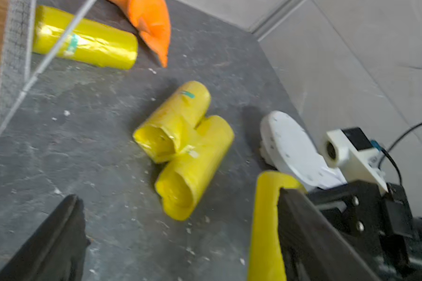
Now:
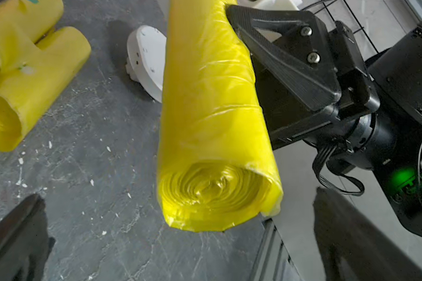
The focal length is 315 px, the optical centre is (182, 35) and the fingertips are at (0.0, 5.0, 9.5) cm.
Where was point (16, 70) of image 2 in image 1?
[186, 153]
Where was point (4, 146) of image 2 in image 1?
[178, 215]
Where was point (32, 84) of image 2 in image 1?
[198, 164]
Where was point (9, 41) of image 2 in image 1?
[181, 129]
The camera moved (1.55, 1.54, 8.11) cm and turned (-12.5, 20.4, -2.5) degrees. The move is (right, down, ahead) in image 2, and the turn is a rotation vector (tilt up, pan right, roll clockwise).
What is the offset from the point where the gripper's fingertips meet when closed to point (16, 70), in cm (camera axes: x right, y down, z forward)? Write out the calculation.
Match in image 1: (186, 153)
Lens distortion: small
With the camera's turn undone = (186, 153) rotated by (12.5, -20.4, 2.5) degrees = (68, 81)
Disparity in x = 68 - 16 = 52 px
Pixels from centre = 68 - 182 = -114 px
Depth = (focal length * move right - pixels from centre * move ahead) / disparity = (315 * 1.55 - (-114) * 8.11) / 52 = (488.25 - (-924.54)) / 52 = 1412.79 / 52 = 27.2 cm
Right of the camera ≈ -14.4 cm
Down from the camera ≈ 2.8 cm
Offset = (right, down, depth) - fingertips = (-14.4, 2.8, 27.2) - (0.0, 5.0, 9.5) = (-14.4, -2.2, 17.7) cm
Would closing now pinch that exact spot? no
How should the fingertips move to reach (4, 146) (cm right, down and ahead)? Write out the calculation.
Match in image 1: (178, 215)
Lens distortion: small
With the camera's turn undone = (178, 215) rotated by (12.5, -20.4, 2.5) degrees = (60, 139)
Disparity in x = 60 - 4 = 56 px
Pixels from centre = 60 - 182 = -122 px
Depth = (focal length * move right - pixels from centre * move ahead) / disparity = (315 * 1.55 - (-122) * 8.11) / 56 = (488.25 - (-989.42)) / 56 = 1477.67 / 56 = 26.4 cm
Right of the camera ≈ -14.9 cm
Down from the camera ≈ 8.7 cm
Offset = (right, down, depth) - fingertips = (-14.9, 8.7, 26.4) - (0.0, 5.0, 9.5) = (-14.9, 3.7, 16.9) cm
Would closing now pinch that exact spot? no
